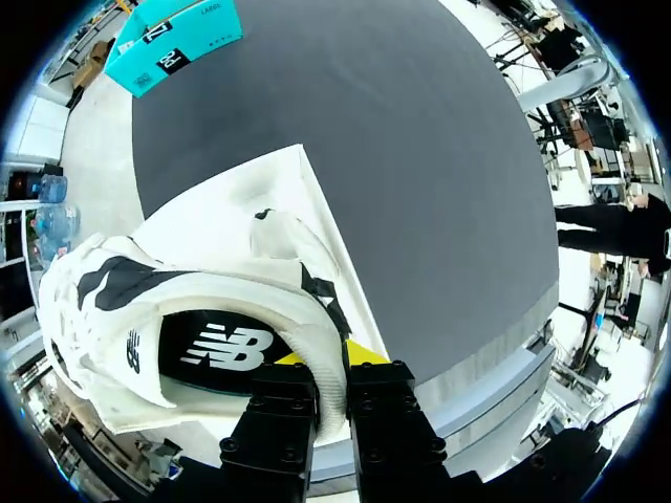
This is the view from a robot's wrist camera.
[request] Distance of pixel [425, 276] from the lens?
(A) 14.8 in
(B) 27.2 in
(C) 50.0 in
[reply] A
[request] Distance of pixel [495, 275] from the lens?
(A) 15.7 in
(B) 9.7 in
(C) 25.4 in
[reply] A
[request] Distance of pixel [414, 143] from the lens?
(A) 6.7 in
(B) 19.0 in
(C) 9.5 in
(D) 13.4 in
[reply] D
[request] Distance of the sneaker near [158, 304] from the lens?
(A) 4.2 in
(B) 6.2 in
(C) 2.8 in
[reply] C
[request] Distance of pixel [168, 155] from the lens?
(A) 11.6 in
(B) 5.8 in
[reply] A
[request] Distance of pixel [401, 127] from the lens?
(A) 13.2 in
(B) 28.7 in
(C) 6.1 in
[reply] A
